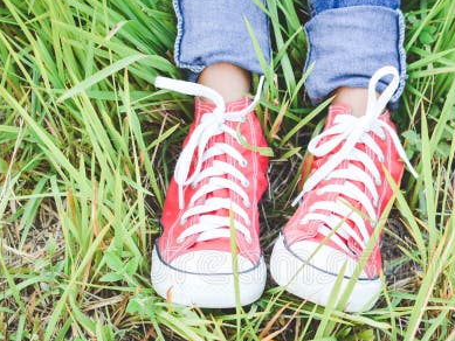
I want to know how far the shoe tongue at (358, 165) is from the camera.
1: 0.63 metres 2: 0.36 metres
1
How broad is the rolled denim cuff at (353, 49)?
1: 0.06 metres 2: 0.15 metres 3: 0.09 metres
3
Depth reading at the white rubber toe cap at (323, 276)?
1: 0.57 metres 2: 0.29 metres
1
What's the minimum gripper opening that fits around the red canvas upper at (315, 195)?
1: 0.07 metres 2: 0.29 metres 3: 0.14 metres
1
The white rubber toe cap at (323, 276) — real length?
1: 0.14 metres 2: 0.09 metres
2
